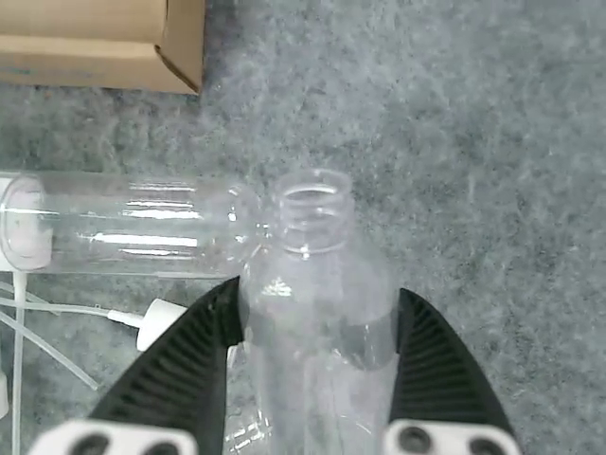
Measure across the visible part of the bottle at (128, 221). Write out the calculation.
True span ≈ 4.5 cm
Edges: (126, 273), (130, 176)
Span in the image = sqrt((130 - 126)^2 + (273 - 176)^2) = 97 px
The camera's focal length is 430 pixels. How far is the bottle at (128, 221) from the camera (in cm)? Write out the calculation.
Depth = focal length * true span / span in the image = 430 * 4.5 / 97 = 19.9 cm
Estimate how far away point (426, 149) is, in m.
0.200
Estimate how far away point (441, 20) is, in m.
0.198
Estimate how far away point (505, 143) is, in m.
0.200
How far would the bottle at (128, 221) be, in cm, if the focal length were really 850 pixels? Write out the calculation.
Depth = focal length * true span / span in the image = 850 * 4.5 / 97 = 39.4 cm
